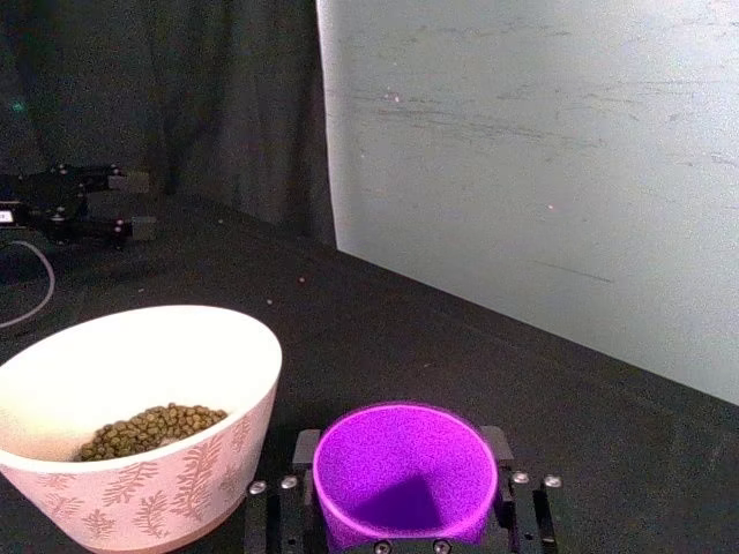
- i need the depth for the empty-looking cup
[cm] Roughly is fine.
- 16 centimetres
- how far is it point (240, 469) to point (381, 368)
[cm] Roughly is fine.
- 17 centimetres
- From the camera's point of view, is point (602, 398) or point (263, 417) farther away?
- point (602, 398)
